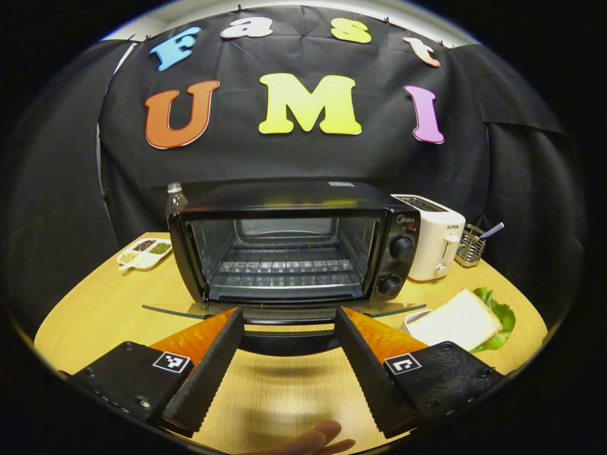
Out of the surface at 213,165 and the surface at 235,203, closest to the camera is the surface at 235,203.
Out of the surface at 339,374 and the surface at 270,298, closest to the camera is the surface at 339,374.
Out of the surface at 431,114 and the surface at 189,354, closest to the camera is the surface at 189,354.
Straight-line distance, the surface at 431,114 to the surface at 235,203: 0.77 metres.
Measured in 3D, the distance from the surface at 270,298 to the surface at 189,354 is 0.21 metres.
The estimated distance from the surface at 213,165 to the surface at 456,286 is 0.73 metres.
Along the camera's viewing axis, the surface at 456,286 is 0.31 metres out.
